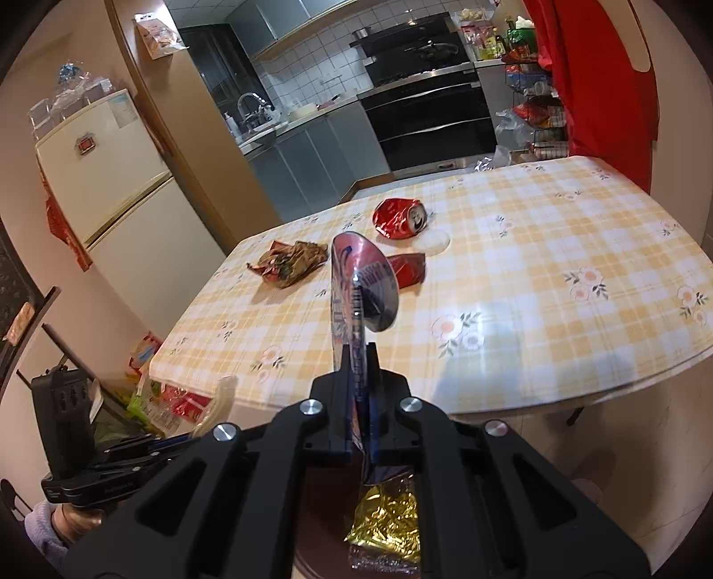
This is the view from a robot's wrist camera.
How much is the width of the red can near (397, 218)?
Around 10.7 cm across.

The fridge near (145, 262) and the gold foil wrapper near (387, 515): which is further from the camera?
The fridge sits farther back.

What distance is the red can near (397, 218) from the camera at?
The red can near (397, 218) sits about 49.4 cm away.

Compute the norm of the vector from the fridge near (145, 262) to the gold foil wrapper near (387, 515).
Around 106.3 cm.

